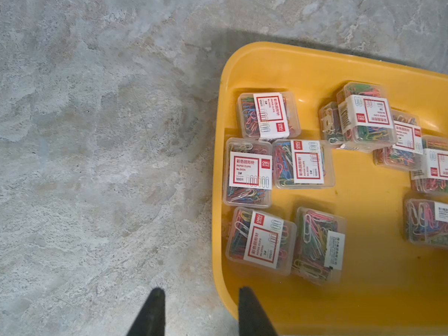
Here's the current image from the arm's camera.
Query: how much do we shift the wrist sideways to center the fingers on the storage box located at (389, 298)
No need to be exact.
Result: 22 cm to the right, more or less.
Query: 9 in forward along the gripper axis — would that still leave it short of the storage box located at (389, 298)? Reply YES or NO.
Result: NO
